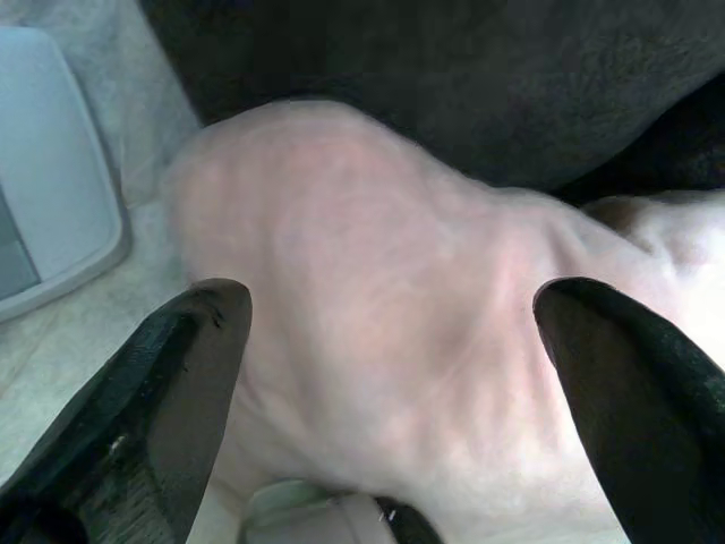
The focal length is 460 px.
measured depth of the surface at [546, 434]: 13.4 centimetres.
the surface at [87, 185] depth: 38.6 centimetres.
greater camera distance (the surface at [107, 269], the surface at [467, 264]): The surface at [107, 269].
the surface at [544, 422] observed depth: 13.4 centimetres.
